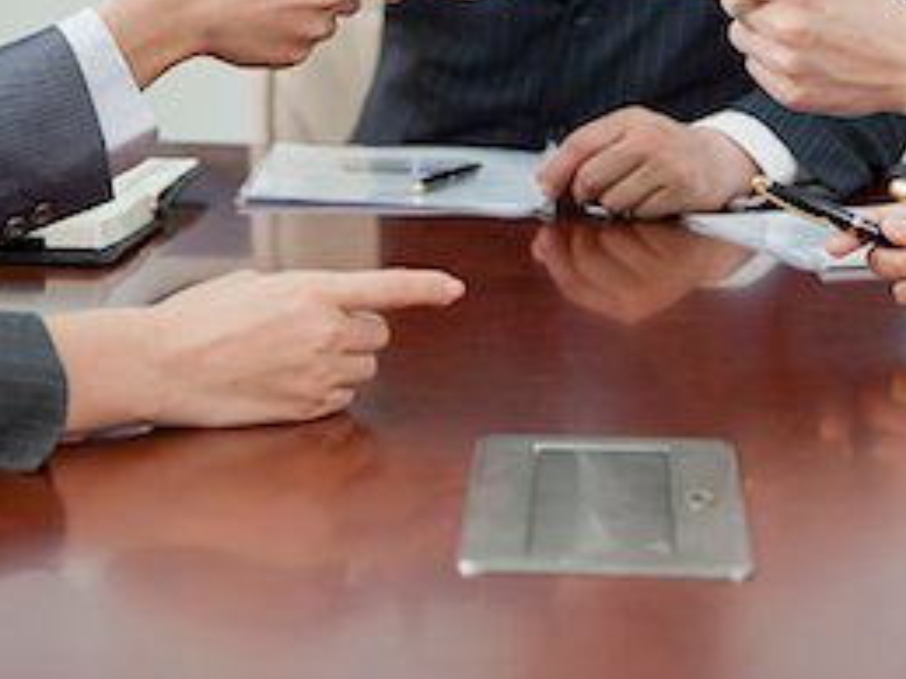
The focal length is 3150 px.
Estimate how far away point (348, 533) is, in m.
1.806
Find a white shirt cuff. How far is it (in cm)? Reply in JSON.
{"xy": [110, 92], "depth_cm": 224.0}
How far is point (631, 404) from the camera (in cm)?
205.8
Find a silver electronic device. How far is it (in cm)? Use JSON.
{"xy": [606, 509], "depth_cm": 185.2}
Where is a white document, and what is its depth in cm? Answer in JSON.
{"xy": [397, 180], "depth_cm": 276.3}
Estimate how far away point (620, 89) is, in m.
3.114
